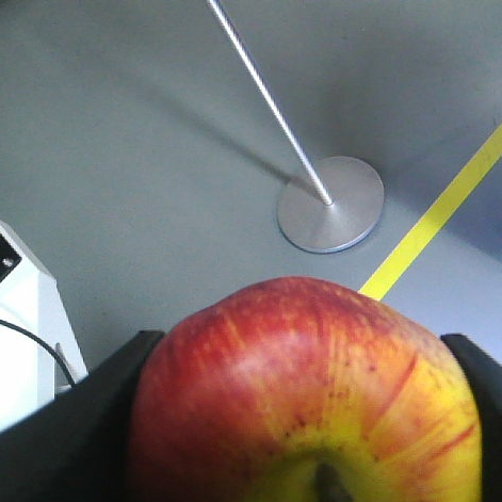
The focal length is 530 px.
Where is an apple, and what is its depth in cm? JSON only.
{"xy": [297, 394], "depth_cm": 8.7}
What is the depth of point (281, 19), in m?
1.80
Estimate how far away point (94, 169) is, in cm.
171.6
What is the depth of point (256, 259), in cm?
132.2
